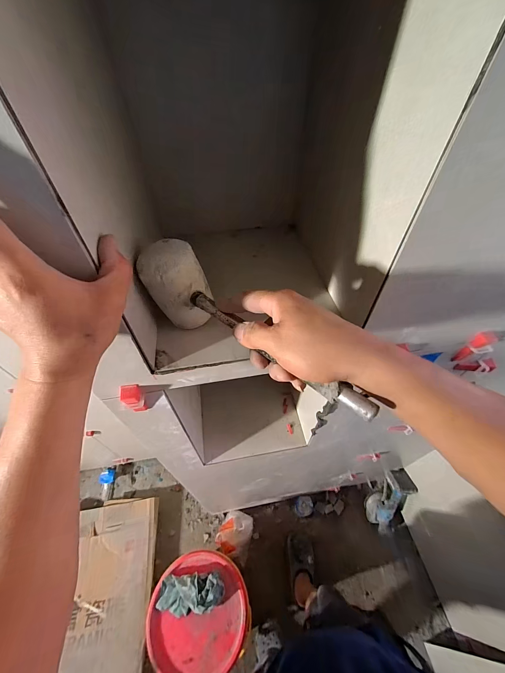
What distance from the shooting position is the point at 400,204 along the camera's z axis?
24.0 centimetres

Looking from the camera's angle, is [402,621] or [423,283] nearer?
[423,283]

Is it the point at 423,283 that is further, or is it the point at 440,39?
the point at 423,283

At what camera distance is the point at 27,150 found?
0.149 metres

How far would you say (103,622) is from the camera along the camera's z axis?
3.328ft

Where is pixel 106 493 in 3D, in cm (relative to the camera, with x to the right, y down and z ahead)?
(-72.9, 78.6, 134.8)

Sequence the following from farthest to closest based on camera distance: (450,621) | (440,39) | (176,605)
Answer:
(450,621)
(176,605)
(440,39)

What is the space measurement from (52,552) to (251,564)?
50.99 inches

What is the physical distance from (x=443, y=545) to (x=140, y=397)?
135.7 centimetres

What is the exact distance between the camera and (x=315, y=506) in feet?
4.349

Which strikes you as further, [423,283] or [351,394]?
[423,283]

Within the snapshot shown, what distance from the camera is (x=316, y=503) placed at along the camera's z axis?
1.330 m

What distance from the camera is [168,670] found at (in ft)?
2.550

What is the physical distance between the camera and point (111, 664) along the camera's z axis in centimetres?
94.7

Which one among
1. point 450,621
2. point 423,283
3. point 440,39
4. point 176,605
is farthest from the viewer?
point 450,621

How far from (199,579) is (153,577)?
1.317ft

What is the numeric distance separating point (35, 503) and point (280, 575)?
4.368ft

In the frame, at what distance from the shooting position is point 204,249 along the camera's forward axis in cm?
48.5

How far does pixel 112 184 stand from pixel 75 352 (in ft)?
0.992

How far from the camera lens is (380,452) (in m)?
0.890

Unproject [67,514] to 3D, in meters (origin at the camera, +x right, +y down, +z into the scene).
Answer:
(-0.149, 0.143, 0.217)

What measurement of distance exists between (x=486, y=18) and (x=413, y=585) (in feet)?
5.439

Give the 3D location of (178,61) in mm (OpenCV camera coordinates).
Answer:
(-97, -358, 351)
